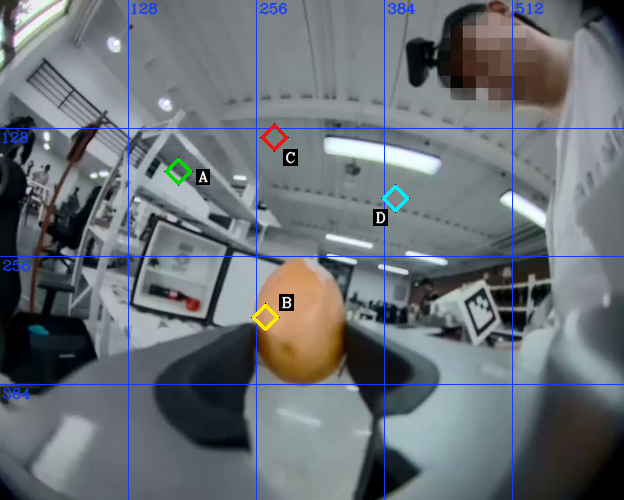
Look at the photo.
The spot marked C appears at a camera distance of 1985 millimeters.
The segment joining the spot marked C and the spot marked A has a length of 1327 millimeters.
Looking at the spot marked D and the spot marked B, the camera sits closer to the spot marked B.
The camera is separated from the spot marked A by 1368 millimeters.
